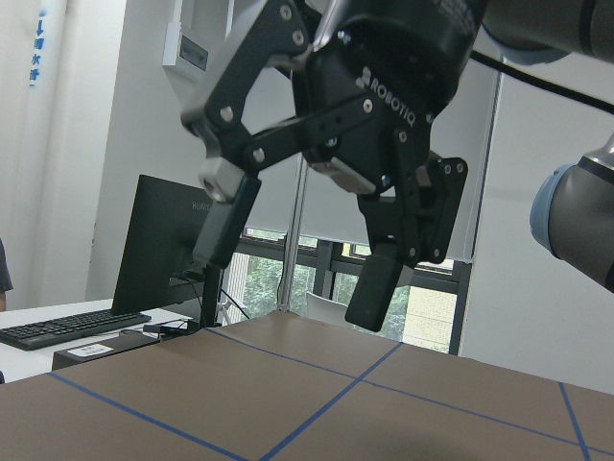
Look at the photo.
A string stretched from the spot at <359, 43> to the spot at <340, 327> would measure 1.172 m.
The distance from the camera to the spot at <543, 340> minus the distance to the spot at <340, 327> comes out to 0.827 m.
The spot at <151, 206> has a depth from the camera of 1.015 m.
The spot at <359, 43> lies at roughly 0.194 m from the camera.
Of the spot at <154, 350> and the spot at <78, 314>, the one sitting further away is the spot at <78, 314>.
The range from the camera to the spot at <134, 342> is 1.027 m.
